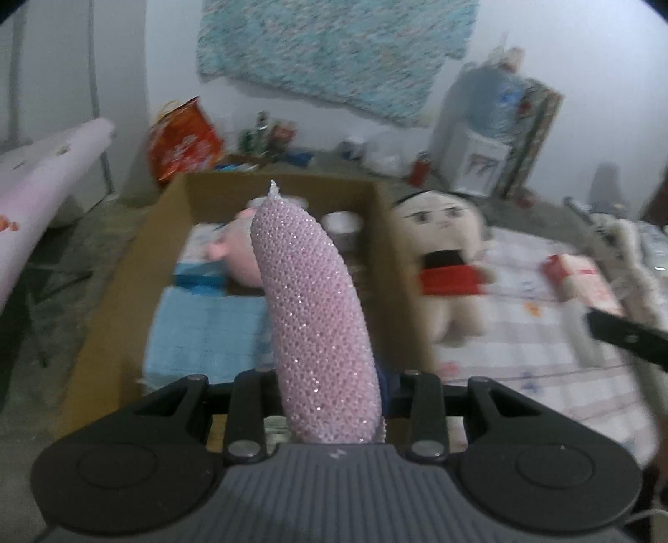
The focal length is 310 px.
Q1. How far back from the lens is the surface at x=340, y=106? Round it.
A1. 55 in

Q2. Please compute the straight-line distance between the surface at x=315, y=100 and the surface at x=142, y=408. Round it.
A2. 64 in

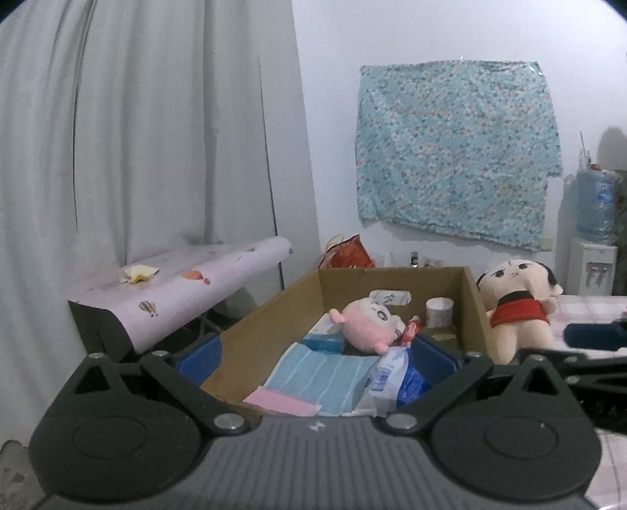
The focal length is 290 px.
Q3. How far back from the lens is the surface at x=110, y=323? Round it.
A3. 22 in

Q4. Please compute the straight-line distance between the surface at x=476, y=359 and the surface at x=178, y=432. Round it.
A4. 4 in

